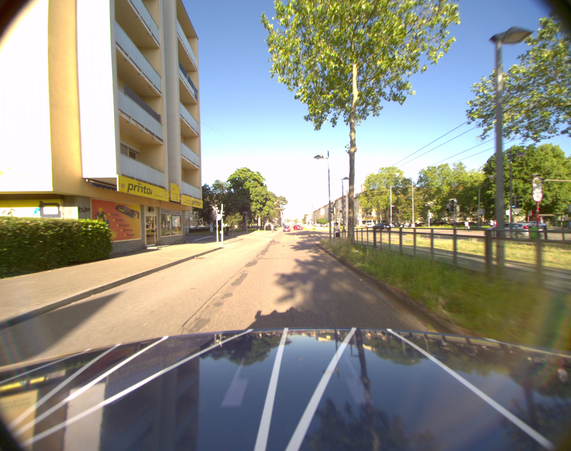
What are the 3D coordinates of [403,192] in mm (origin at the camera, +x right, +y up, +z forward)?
(38118, 11454, 65461)

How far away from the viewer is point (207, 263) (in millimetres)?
9167

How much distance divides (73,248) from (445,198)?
70360mm

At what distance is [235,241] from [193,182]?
7.39 metres

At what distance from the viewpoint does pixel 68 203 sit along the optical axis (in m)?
8.78

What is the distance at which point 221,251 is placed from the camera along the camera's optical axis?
13.4m

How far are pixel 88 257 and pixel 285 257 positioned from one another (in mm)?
8327

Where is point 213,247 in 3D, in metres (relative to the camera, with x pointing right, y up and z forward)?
(-5.74, -1.51, 15.66)

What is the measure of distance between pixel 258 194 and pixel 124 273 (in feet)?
115

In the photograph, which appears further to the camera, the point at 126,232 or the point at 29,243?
the point at 126,232

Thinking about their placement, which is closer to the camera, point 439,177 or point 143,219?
point 143,219

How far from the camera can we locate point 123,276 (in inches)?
260

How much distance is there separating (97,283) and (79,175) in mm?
6144

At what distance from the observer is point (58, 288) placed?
212 inches

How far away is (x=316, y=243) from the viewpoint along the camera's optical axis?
17.1 m

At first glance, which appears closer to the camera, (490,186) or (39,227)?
(39,227)

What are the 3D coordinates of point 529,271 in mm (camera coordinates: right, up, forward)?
(7337, -1328, 6062)

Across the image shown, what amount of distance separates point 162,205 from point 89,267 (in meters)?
7.79

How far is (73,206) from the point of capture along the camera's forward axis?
8816mm

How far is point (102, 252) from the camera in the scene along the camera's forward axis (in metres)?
8.84

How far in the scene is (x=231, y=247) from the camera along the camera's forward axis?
52.5 ft

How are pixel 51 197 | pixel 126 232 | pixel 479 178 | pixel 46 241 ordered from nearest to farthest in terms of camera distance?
pixel 46 241, pixel 51 197, pixel 126 232, pixel 479 178

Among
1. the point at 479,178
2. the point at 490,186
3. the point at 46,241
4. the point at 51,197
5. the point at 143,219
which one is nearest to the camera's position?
the point at 46,241
